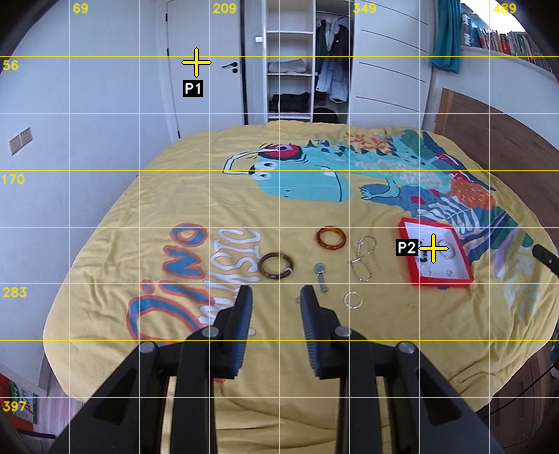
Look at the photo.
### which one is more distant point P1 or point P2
point P1

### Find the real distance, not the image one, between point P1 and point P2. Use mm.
about 2346 mm

